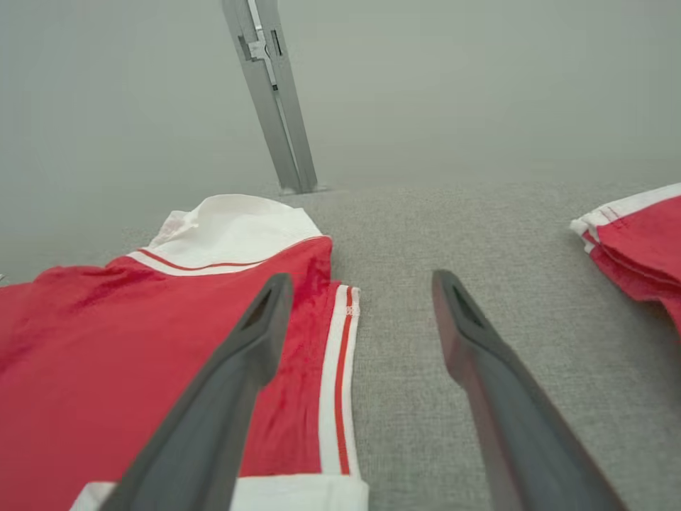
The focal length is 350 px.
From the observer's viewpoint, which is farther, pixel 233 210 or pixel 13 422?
pixel 233 210

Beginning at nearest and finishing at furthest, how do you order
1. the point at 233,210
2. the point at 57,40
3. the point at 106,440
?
1. the point at 106,440
2. the point at 233,210
3. the point at 57,40

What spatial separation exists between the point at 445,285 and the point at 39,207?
0.993 m

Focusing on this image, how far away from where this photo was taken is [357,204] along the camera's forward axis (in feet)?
1.090

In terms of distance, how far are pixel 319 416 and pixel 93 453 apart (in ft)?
0.366

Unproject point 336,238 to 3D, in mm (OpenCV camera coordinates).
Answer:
(-2, -14, 283)

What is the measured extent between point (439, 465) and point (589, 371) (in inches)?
3.36

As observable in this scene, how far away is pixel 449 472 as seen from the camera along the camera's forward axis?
14.0 cm

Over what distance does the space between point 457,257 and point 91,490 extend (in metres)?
0.231

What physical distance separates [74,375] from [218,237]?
133 millimetres

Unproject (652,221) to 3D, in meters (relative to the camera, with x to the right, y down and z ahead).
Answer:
(0.175, -0.019, 0.186)

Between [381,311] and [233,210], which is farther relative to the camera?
[233,210]

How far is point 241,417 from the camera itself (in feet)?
0.235

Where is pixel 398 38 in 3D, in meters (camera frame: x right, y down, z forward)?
(0.087, -0.324, 0.514)

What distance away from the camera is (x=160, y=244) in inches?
11.13

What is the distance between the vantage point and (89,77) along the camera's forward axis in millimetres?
597

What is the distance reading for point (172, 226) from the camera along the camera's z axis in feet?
0.930

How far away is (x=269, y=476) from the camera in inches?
5.72

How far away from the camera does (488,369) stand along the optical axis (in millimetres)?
73

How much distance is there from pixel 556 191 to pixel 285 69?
454 mm

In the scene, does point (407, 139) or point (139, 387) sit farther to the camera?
point (407, 139)

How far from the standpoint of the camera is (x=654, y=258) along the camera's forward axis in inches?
6.26

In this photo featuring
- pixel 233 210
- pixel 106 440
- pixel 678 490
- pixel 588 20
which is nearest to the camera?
pixel 678 490
